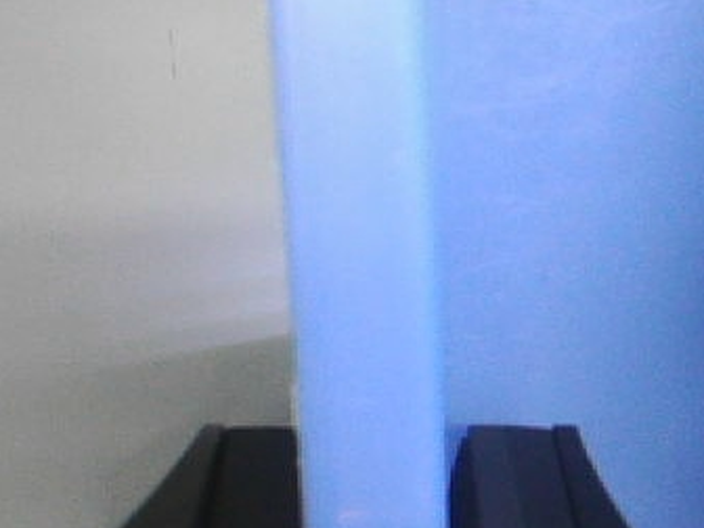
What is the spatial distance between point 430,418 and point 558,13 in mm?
88

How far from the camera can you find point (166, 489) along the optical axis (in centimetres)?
9.8

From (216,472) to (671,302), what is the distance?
0.087 meters

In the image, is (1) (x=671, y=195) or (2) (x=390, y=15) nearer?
(2) (x=390, y=15)

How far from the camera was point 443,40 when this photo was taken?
14.2 centimetres

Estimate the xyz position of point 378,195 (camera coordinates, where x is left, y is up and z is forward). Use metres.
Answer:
(-0.002, 0.005, 0.075)

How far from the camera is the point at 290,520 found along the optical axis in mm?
92

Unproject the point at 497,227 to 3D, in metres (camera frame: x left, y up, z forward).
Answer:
(-0.022, 0.005, 0.152)

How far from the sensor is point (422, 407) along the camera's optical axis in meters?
0.080

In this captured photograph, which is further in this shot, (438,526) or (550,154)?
(550,154)

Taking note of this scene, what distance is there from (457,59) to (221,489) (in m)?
0.074

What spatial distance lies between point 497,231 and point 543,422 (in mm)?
31

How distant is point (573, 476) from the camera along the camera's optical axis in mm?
99

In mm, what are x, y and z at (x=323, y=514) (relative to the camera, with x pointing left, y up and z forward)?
(2, -20, 83)

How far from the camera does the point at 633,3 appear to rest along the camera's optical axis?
0.151 meters

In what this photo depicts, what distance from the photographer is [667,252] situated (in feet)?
0.520

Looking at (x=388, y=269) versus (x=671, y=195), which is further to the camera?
(x=671, y=195)

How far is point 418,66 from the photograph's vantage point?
7.4cm

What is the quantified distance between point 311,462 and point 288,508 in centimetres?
1.4

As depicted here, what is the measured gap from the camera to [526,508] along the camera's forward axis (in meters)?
0.093
